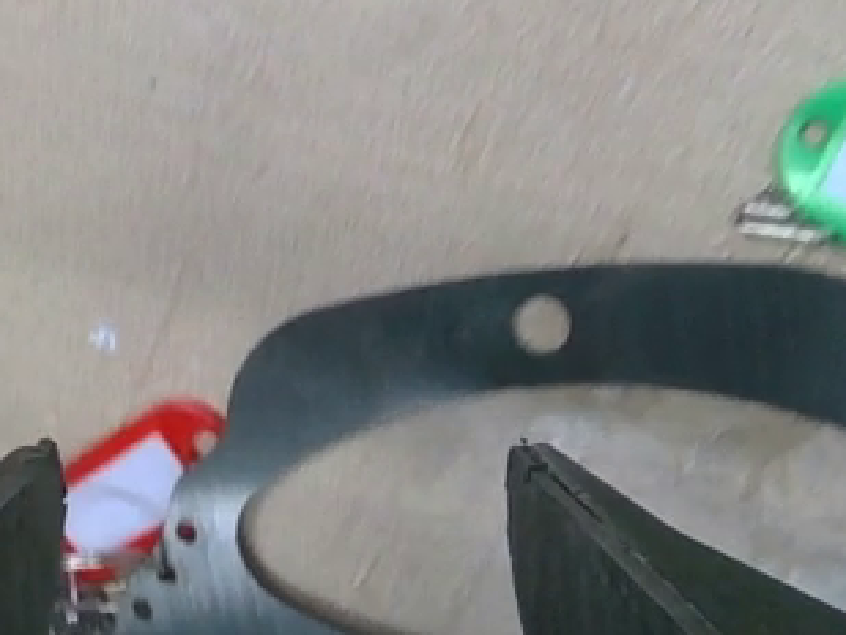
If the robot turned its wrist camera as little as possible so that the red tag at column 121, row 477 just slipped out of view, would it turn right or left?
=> right
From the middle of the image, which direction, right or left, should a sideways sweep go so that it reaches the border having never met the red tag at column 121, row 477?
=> right
